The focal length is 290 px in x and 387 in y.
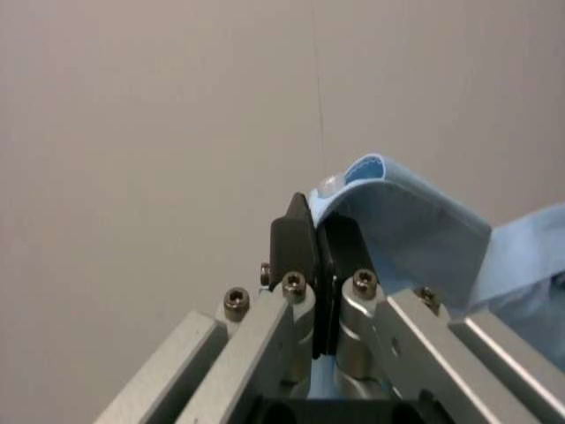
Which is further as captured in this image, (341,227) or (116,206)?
(116,206)

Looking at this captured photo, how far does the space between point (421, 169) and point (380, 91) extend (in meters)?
0.153

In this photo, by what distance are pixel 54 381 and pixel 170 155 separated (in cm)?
43.9

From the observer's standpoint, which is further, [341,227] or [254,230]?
[254,230]

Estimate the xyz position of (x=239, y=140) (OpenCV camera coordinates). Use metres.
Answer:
(-0.082, -0.111, 0.579)

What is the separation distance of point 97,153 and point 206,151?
211mm

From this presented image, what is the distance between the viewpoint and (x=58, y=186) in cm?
56.2

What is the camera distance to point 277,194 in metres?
0.597

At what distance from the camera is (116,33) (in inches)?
21.20

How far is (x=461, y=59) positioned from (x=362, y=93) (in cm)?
21.6

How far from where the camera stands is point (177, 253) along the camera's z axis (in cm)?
59.4

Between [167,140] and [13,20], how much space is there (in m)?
0.310

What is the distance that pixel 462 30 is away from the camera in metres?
0.587

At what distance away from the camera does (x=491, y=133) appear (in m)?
0.614

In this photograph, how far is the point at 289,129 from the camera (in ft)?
1.917

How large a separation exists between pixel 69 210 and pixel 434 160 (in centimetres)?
75.9

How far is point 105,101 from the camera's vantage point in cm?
55.1

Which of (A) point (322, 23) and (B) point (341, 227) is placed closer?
(B) point (341, 227)

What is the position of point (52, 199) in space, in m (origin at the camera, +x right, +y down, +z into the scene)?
(-0.452, -0.021, 0.564)

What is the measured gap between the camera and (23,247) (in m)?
0.570

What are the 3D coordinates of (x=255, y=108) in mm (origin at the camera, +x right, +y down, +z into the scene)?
(-50, -158, 574)
